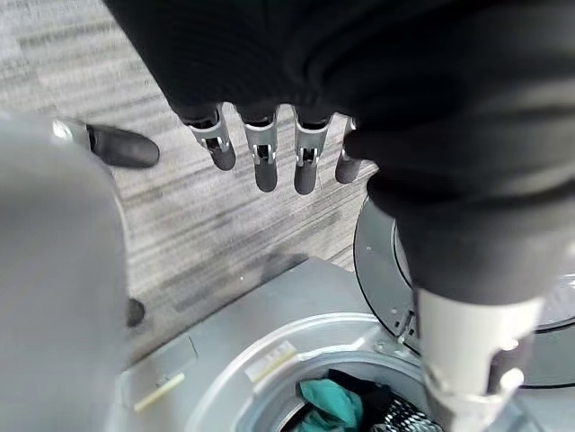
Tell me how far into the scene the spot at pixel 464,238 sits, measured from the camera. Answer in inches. 2.4 in
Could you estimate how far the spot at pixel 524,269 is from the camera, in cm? 6.0 cm
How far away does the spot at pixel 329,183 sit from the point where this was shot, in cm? 81.1 cm
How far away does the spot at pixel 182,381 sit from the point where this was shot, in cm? 47.1 cm
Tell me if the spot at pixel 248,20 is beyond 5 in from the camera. nope
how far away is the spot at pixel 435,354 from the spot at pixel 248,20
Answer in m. 0.100 m
